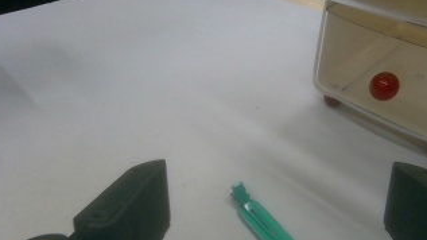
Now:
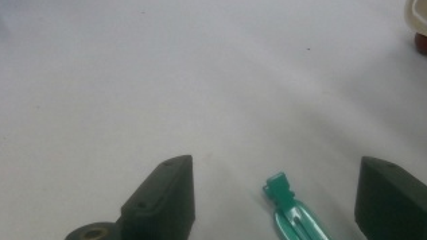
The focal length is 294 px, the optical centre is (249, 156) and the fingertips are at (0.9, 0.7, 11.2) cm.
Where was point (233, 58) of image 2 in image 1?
[204, 115]
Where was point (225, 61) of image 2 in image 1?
[198, 117]
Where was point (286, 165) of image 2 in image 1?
[244, 180]
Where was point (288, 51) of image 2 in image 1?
[242, 109]
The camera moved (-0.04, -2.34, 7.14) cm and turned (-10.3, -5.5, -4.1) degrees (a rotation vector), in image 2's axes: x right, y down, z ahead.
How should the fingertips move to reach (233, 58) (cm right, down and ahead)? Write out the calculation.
Match in image 1: (204, 115)
Lens distortion: small
Without the rotation = (204, 115) rotated by (10.3, 5.5, 4.1) degrees = (236, 58)
Parallax in x = 236 - 233 = 3 px, too small to triangulate
Depth by eye ≈ 17.3 cm
Right of the camera = (x - centre x) · depth / focal length = (233 - 249) · 17.3 / 294 = -0.9 cm
Down from the camera = (y - centre y) · depth / focal length = (58 - 156) · 17.3 / 294 = -5.8 cm
Offset = (right, down, depth) - fingertips = (-0.9, -5.8, 17.3) - (0.9, 0.7, 11.2) = (-1.8, -6.5, 6.1) cm
Is that point where the fingertips would close? no
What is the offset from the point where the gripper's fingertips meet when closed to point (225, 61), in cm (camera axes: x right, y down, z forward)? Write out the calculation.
Match in image 1: (198, 117)
Lens distortion: small
Without the rotation = (198, 117) rotated by (10.3, 5.5, 4.1) degrees = (230, 59)
Parallax in x = 230 - 225 = 5 px, too small to triangulate
Depth by eye ≈ 17.1 cm
Right of the camera = (x - centre x) · depth / focal length = (225 - 249) · 17.1 / 294 = -1.4 cm
Down from the camera = (y - centre y) · depth / focal length = (61 - 156) · 17.1 / 294 = -5.5 cm
Offset = (right, down, depth) - fingertips = (-1.4, -5.5, 17.1) - (0.9, 0.7, 11.2) = (-2.3, -6.2, 5.9) cm
Is that point where the fingertips would close? no
